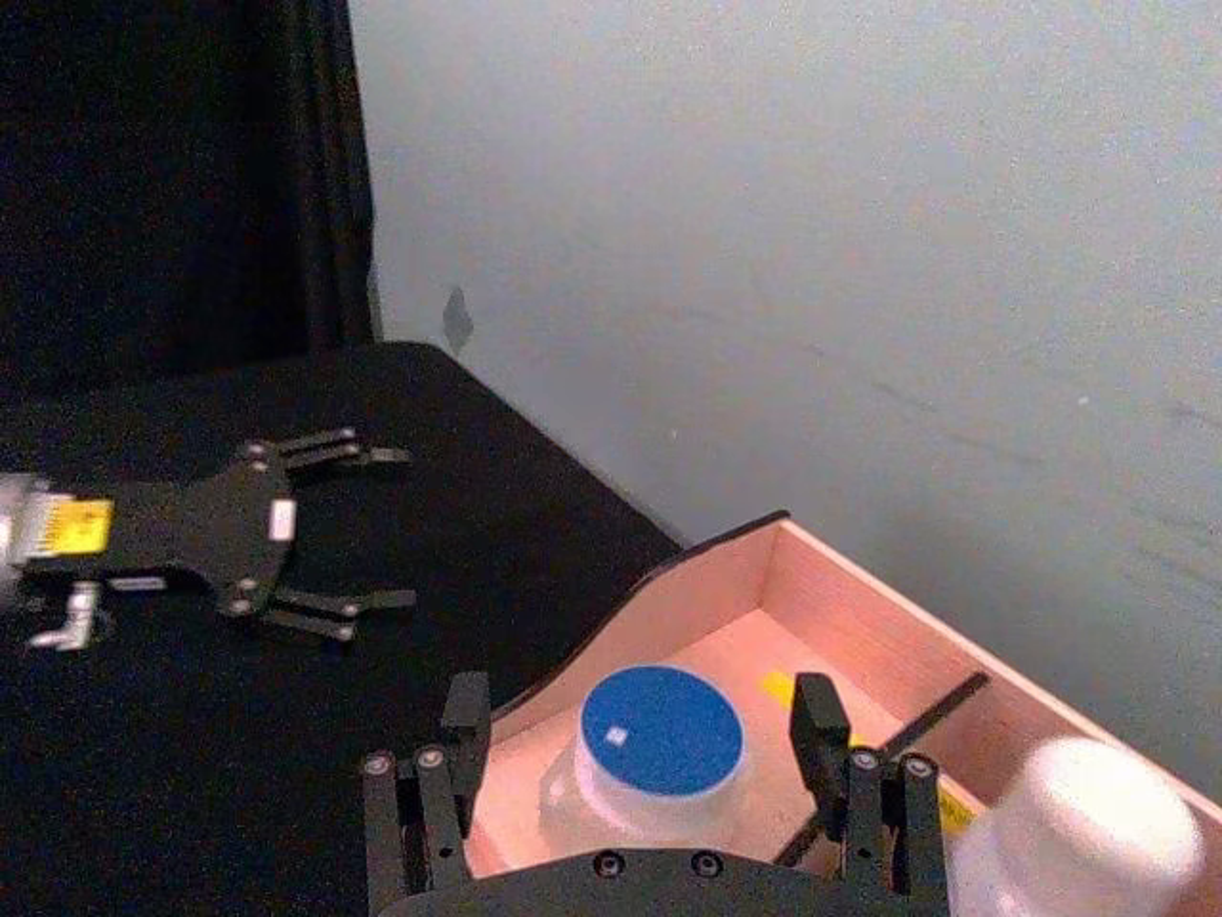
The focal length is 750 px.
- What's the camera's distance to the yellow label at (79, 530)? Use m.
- 0.299 m
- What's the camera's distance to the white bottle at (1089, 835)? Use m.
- 0.162 m
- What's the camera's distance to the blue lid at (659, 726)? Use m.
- 0.232 m
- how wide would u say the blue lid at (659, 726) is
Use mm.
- 49 mm
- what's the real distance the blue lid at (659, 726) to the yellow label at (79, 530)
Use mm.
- 244 mm
